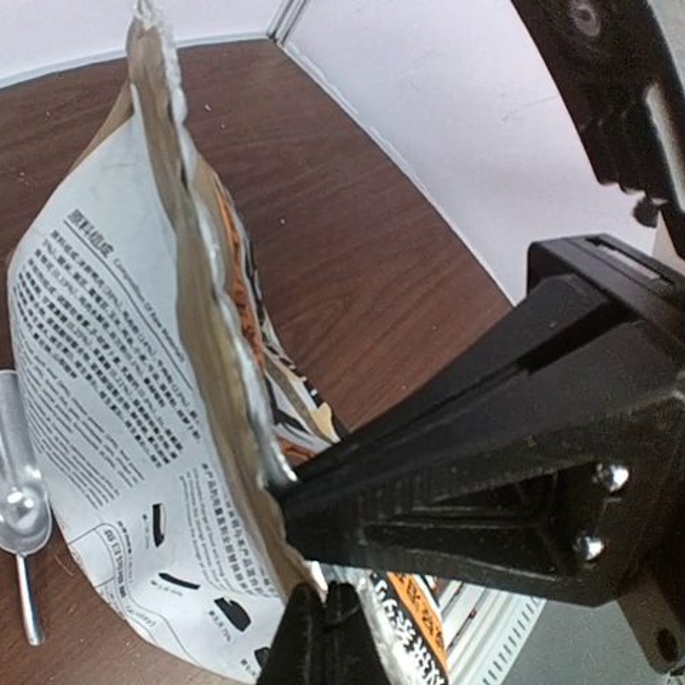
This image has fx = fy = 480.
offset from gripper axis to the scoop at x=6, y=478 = 203 mm left, then 91 mm down
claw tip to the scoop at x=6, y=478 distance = 261 mm
